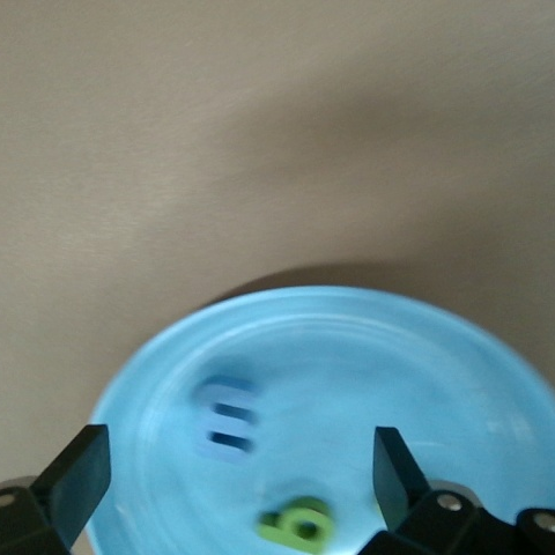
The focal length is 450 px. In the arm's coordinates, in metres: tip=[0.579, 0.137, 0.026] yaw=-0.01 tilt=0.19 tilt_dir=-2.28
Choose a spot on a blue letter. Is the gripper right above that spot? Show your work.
Blue letter: at (229, 416)
Going straight down, the gripper lands at: (252, 414)
Error right in the image ~ -0.009 m
Error up in the image ~ 0.001 m
Image right, in the arm's axes = (cos(yaw), sin(yaw)) = (cos(-0.01), sin(-0.01)) = (1.000, -0.010)
Image up, in the arm's axes = (-sin(yaw), cos(yaw)) = (0.010, 1.000)
Move = error right * image right + error up * image up = -0.009 * (1.000, -0.010) + 0.001 * (0.010, 1.000) = (-0.009, 0.001) m
Goal = tip + move = (0.579, 0.137) + (-0.009, 0.001) = (0.570, 0.138) m
Distance to move = sqrt((-0.009)**2 + 0.001**2) = 0.009 m
Lined up (within 0.02 m)? 0.009 < 0.02, so yes
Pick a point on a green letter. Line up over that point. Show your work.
Green letter: at (297, 523)
Going straight down, the gripper lands at: (252, 414)
Error right in the image ~ 0.019 m
Error up in the image ~ -0.052 m
Image right, in the arm's axes = (cos(yaw), sin(yaw)) = (cos(-0.01), sin(-0.01)) = (1.000, -0.010)
Image up, in the arm's axes = (-sin(yaw), cos(yaw)) = (0.010, 1.000)
Move = error right * image right + error up * image up = 0.019 * (1.000, -0.010) + (-0.052) * (0.010, 1.000) = (0.018, -0.052) m
Goal = tip + move = (0.579, 0.137) + (0.018, -0.052) = (0.597, 0.085) m
Distance to move = sqrt(0.018**2 + (-0.052)**2) = 0.055 m
Lined up to begin with (within 0.02 m)? 0.055 >= 0.02, so no
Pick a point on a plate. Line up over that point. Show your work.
Plate: at (428, 383)
Going straight down, the gripper lands at: (252, 414)
Error right in the image ~ 0.072 m
Error up in the image ~ 0.017 m
Image right, in the arm's axes = (cos(yaw), sin(yaw)) = (cos(-0.01), sin(-0.01)) = (1.000, -0.010)
Image up, in the arm's axes = (-sin(yaw), cos(yaw)) = (0.010, 1.000)
Move = error right * image right + error up * image up = 0.072 * (1.000, -0.010) + 0.017 * (0.010, 1.000) = (0.072, 0.016) m
Goal = tip + move = (0.579, 0.137) + (0.072, 0.016) = (0.651, 0.153) m
Distance to move = sqrt(0.072**2 + 0.016**2) = 0.074 m
Lined up to begin with (within 0.02 m)? 0.074 >= 0.02, so no
